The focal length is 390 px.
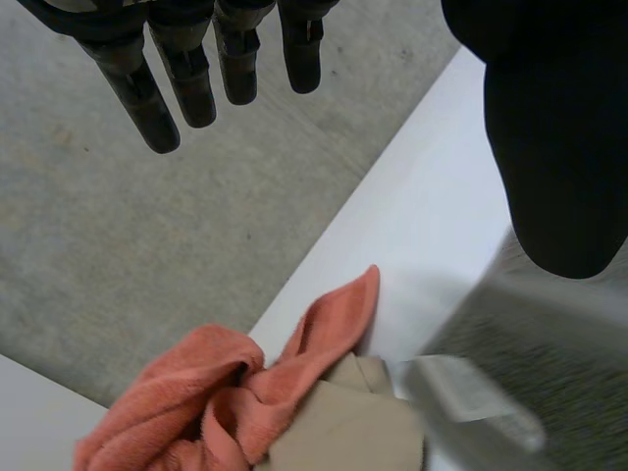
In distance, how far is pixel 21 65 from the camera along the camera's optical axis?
1.773 ft

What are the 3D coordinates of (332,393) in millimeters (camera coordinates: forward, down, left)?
(261, 106, -12)

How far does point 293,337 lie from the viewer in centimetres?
42.3

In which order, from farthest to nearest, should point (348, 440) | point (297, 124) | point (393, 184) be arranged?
1. point (297, 124)
2. point (393, 184)
3. point (348, 440)

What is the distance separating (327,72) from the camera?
64.8 cm

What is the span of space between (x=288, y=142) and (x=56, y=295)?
1.435 ft

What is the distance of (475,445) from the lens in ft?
0.635

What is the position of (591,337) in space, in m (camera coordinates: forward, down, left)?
(0.183, 0.047, -0.132)

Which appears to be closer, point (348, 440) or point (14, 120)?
point (348, 440)

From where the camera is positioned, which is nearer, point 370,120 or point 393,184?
point 393,184

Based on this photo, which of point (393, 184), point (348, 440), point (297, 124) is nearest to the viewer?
point (348, 440)

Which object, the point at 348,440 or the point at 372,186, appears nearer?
the point at 348,440

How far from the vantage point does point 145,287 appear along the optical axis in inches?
24.37

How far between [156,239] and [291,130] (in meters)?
0.284

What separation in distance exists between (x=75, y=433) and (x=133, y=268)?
0.812ft

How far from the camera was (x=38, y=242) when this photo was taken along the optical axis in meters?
0.573

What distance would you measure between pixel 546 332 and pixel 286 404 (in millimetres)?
166

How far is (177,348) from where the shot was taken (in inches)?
13.71

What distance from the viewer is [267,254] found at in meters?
0.661

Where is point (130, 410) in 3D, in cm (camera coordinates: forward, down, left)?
(27.0, 12.2, 13.0)

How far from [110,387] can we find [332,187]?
496 millimetres

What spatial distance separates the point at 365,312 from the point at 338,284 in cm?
12.3

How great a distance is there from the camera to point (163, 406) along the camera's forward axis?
270 mm
